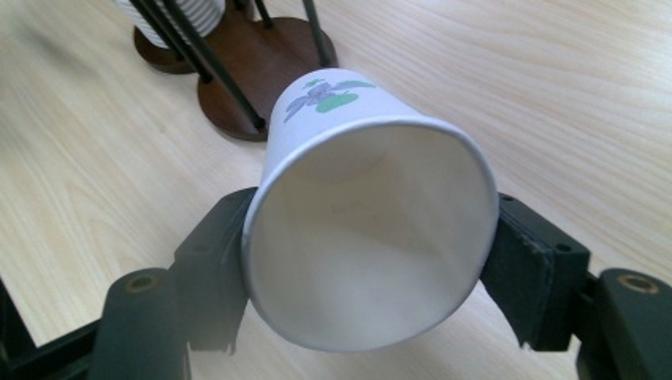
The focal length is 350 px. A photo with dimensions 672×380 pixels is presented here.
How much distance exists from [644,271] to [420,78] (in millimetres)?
166

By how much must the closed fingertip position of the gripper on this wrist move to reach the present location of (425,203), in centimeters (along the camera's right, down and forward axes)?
(1.9, -0.2, -0.8)

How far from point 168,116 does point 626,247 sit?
30.7 centimetres

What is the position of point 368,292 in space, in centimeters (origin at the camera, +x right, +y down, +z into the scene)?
(0.9, 2.9, 9.8)

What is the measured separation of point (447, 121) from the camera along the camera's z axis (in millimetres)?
222

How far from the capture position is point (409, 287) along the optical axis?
0.318 feet

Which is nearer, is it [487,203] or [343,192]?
[487,203]

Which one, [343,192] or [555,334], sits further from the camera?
[343,192]

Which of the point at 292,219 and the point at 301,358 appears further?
the point at 301,358

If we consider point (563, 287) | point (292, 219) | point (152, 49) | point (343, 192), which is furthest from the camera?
point (152, 49)

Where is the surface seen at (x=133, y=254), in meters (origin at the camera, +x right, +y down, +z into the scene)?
(-0.133, 0.043, 0.227)

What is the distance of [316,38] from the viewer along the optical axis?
21.9cm

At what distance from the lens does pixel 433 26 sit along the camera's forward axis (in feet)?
0.828

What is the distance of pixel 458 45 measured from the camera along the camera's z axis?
0.794 ft

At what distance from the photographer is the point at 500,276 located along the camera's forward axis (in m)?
0.083

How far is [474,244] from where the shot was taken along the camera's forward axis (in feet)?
0.285

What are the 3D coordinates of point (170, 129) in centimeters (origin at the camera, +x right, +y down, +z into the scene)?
(-12.6, -4.6, 26.2)

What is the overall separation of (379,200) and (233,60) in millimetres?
190

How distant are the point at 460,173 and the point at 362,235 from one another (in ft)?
0.147

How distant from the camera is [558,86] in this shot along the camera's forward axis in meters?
0.217

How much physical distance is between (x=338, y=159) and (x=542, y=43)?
185 mm

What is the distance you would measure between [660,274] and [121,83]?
0.386m

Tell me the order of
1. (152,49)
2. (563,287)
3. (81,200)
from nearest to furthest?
(563,287) → (81,200) → (152,49)

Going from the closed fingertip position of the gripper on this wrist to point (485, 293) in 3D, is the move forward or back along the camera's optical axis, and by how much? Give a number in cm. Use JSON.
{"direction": "forward", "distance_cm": 6.8}

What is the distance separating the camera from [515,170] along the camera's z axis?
7.94 inches

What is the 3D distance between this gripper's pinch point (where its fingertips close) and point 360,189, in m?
0.029

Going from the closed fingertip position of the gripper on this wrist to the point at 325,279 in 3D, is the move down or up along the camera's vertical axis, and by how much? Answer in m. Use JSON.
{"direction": "down", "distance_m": 0.019}
